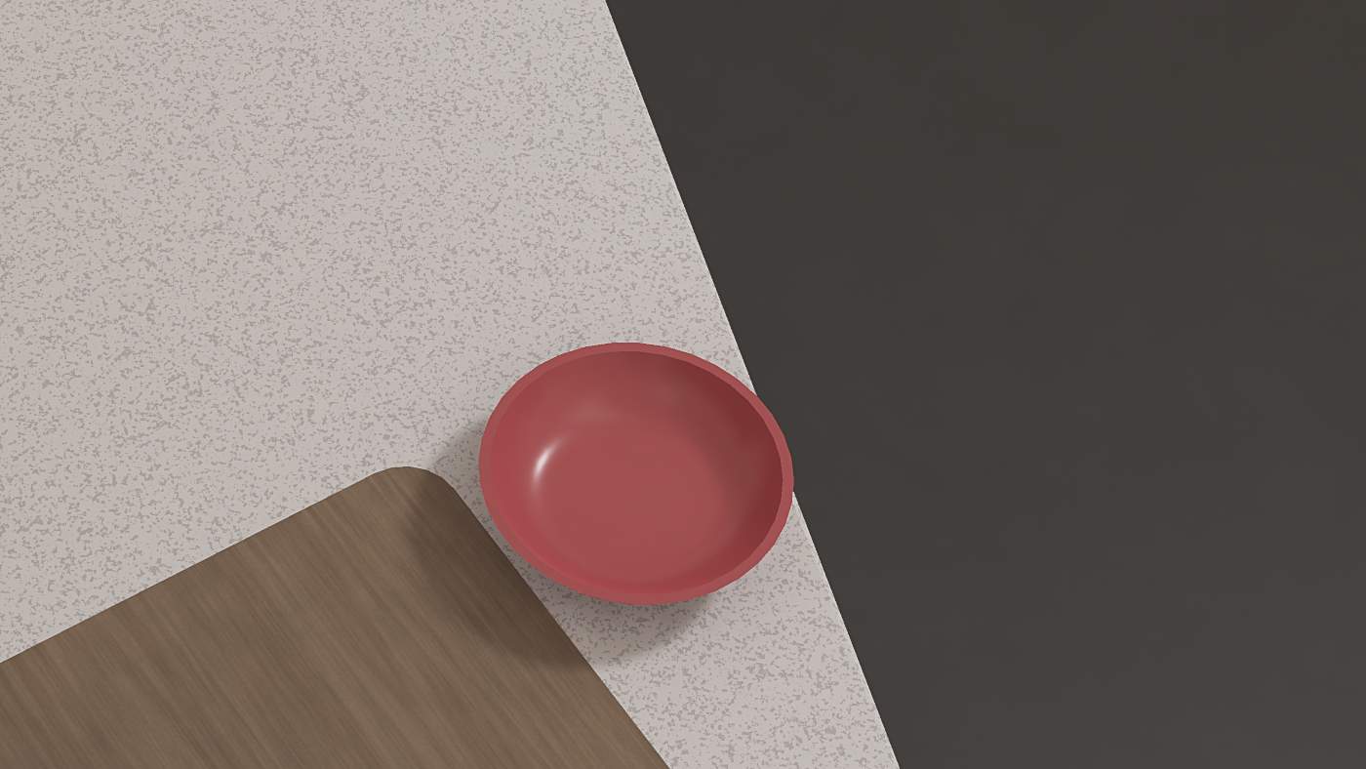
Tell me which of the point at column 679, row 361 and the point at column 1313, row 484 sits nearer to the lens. the point at column 679, row 361
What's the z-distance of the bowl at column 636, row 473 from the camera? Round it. 96 centimetres
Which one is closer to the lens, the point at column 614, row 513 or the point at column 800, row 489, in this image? the point at column 614, row 513
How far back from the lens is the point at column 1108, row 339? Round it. 184 centimetres
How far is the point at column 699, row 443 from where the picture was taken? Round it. 96 centimetres
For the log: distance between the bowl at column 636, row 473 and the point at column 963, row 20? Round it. 104 centimetres
